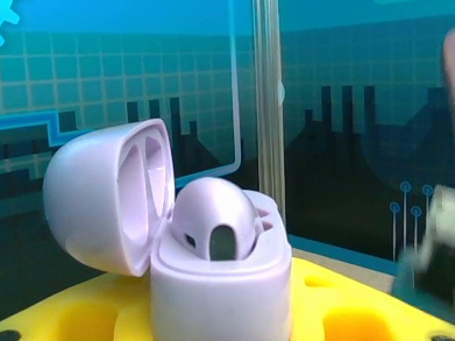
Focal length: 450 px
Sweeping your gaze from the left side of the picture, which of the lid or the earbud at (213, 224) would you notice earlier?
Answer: the lid
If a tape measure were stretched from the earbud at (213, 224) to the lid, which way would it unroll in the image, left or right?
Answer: left
